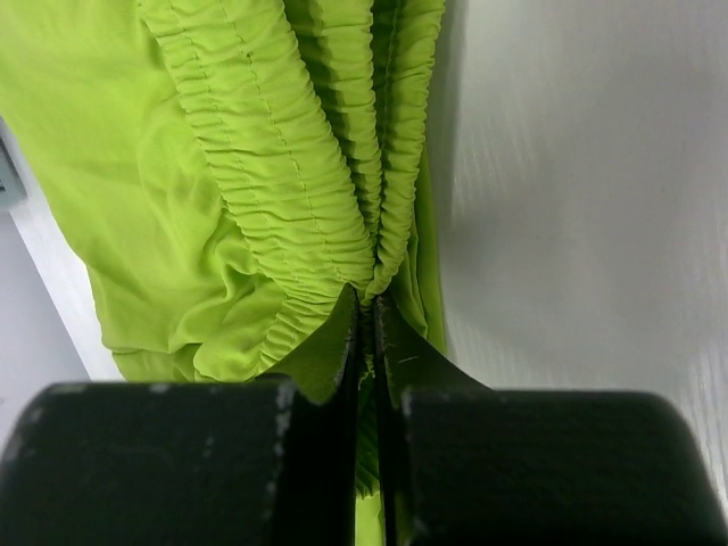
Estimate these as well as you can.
* **the spot at <603, 472> compared to the spot at <638, 135>, nearer:** the spot at <603, 472>
* **distance from camera to the spot at <601, 99>:** 113 millimeters
* **camera depth of the spot at <494, 104>:** 130 millimeters
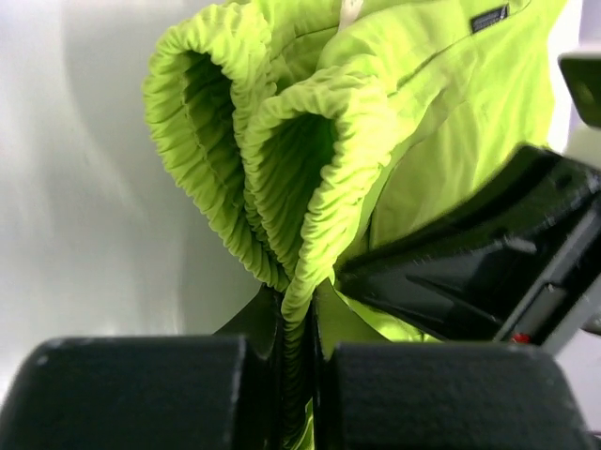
* **the spot at <508, 311> compared to the spot at <115, 56>, nearer:** the spot at <115, 56>
* **distance from camera to the spot at <313, 314>:** 95 millimeters
* **camera depth of the spot at <60, 110>:** 122 millimeters
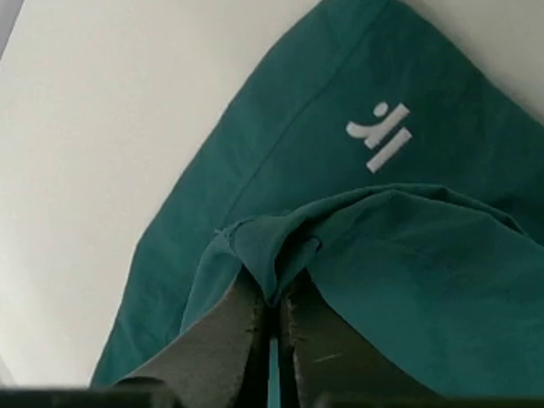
* **the spot at <340, 337> compared to the spot at <468, 0>, nearer:** the spot at <340, 337>
* **distance from camera to the spot at <225, 24>:** 415 millimeters
* **camera depth of the spot at <310, 110>:** 356 millimeters
